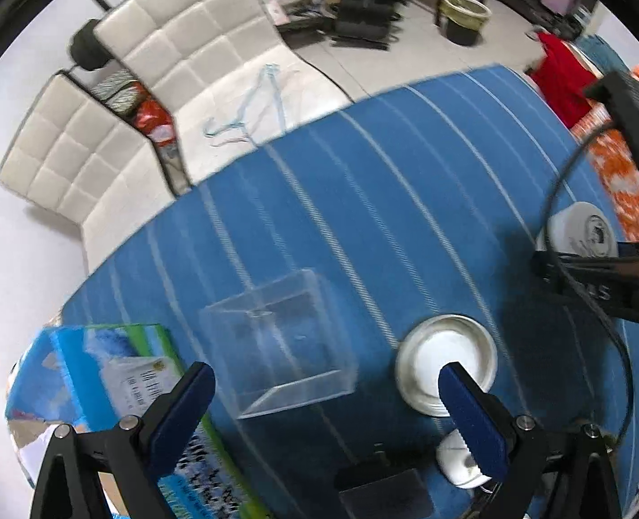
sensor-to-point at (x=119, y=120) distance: 55.9 cm
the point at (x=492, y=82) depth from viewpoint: 20.6 cm
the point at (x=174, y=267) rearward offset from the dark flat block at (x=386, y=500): 9.7 cm
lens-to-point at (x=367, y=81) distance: 109.0 cm
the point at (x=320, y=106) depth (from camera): 58.6 cm
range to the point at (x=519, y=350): 16.2 cm
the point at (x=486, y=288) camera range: 17.8 cm
